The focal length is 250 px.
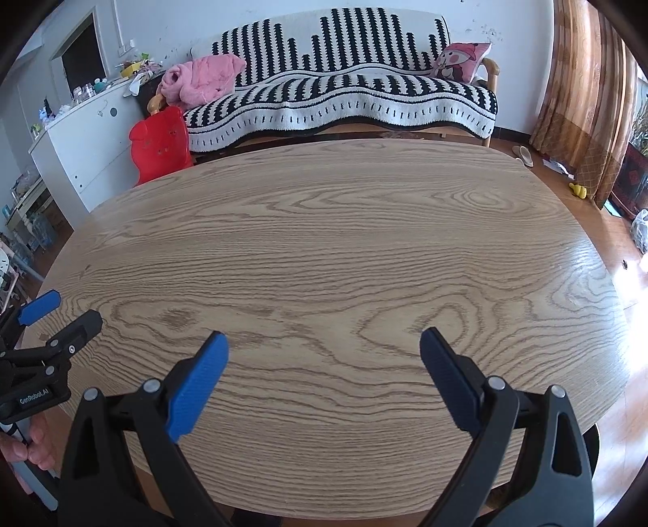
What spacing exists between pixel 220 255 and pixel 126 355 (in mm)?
169

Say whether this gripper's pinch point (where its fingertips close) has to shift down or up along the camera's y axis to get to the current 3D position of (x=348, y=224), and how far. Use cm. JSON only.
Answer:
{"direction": "up", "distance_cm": 8.3}

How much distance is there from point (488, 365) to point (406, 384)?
0.073 m

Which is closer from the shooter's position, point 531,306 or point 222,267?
point 531,306

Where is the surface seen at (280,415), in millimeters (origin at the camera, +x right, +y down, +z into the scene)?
(-34, 112, 159)

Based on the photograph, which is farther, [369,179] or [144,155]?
[144,155]

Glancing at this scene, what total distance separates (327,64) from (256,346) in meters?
1.458

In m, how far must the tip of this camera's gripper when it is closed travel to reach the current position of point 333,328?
0.075

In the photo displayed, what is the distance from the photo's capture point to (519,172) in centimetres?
33.9

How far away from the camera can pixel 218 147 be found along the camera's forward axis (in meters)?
0.940

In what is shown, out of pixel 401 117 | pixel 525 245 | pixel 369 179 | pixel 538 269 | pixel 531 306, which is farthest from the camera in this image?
pixel 401 117

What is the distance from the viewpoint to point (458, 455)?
0.394 feet

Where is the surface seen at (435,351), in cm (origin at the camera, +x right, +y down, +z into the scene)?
(4.6, 3.6, 9.3)

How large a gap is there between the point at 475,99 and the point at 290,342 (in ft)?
3.707

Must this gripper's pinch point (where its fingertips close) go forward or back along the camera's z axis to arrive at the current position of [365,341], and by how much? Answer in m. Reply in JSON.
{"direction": "forward", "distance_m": 0.062}

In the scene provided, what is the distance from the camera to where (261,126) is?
0.869 meters

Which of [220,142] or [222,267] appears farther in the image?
[220,142]

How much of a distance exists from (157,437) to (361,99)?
1.032 m

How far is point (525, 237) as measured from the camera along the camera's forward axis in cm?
23.9

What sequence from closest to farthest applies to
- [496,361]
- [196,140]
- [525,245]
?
[496,361] → [525,245] → [196,140]

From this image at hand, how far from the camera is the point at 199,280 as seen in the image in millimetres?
254

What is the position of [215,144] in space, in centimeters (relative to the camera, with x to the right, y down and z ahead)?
(-48.7, -53.7, 93.1)

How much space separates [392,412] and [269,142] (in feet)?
3.496

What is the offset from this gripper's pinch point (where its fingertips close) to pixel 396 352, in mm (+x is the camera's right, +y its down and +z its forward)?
(55, 32, 53)

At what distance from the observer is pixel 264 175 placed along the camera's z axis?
0.383 metres

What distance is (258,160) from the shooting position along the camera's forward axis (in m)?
0.430

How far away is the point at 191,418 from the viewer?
0.065 meters
